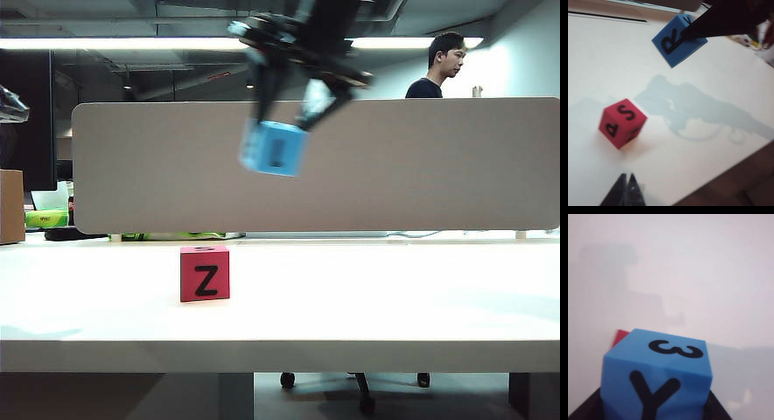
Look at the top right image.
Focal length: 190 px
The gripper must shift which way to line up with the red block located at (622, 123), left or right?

left

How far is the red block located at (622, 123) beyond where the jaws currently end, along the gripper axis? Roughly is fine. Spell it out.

eighteen centimetres

